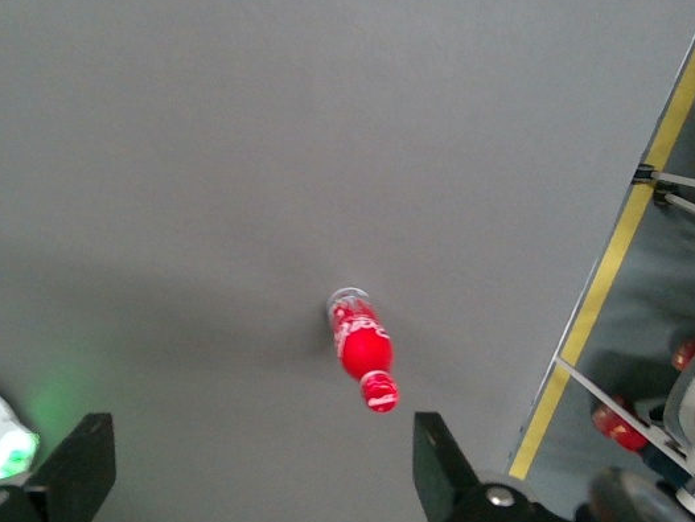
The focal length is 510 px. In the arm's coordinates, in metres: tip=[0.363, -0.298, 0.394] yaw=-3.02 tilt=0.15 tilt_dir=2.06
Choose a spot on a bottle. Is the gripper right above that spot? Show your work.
Bottle: pixel (361, 338)
Going straight down, the gripper lands at: (261, 197)
Gap right in the image: about 0.086 m
Gap up in the image: about -0.111 m
Image right, in the arm's axes = (cos(yaw), sin(yaw)) = (cos(-3.02), sin(-3.02)) = (-0.993, -0.121)
Image up, in the arm's axes = (-sin(yaw), cos(yaw)) = (0.121, -0.993)
Move = gap right * image right + gap up * image up = 0.086 * (-0.993, -0.121) + (-0.111) * (0.121, -0.993) = (-0.099, 0.100) m
Target = tip + move = (0.363, -0.298) + (-0.099, 0.100) = (0.264, -0.198) m
Distance to move = sqrt((-0.099)^2 + 0.100^2) = 0.141 m
Lined up (within 0.02 m)? 0.141 >= 0.02, so no
